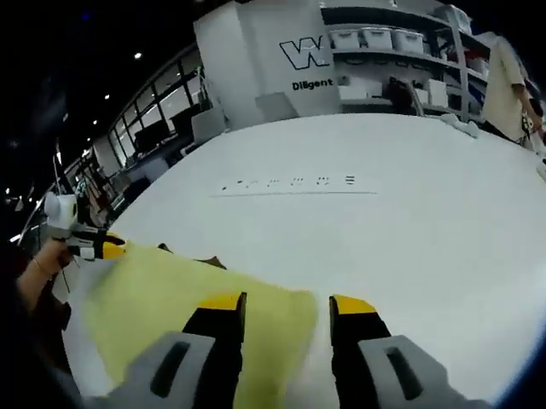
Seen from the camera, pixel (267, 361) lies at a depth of 3.9 inches.
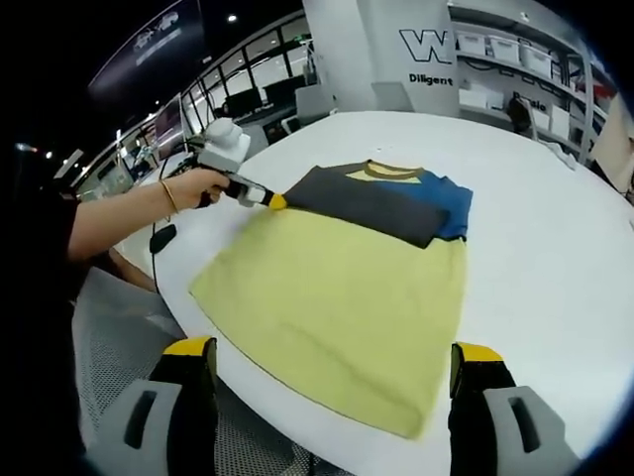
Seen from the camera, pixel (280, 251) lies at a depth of 12.1 inches.
